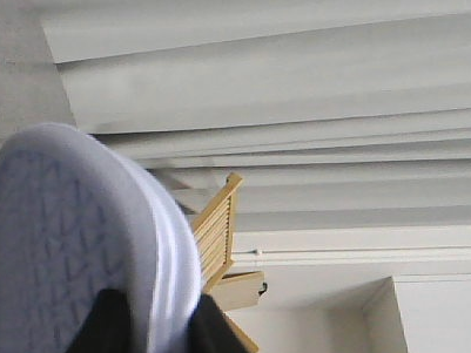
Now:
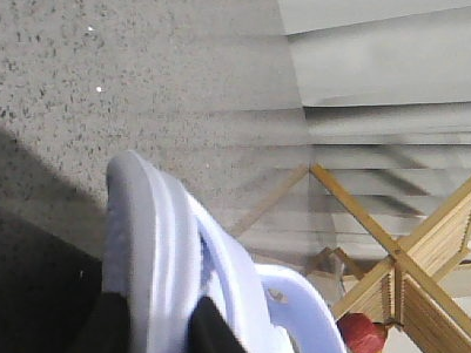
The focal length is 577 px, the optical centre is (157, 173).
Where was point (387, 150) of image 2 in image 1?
[159, 173]
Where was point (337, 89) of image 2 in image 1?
[108, 115]
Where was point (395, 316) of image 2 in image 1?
hidden
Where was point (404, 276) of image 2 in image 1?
hidden
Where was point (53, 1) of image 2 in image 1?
out of view
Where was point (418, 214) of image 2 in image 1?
hidden
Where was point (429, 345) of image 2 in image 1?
hidden
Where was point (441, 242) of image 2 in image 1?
[205, 253]
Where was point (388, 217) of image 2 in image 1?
hidden
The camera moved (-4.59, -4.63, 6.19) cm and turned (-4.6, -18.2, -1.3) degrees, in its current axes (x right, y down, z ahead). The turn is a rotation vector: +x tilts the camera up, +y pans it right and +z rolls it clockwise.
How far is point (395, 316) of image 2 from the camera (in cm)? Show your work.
Same point in image 1: hidden, so can't triangulate
Depth by eye: about 109.2 cm
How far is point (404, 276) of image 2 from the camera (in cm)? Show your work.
Same point in image 1: hidden, so can't triangulate
Depth by eye: about 90.6 cm
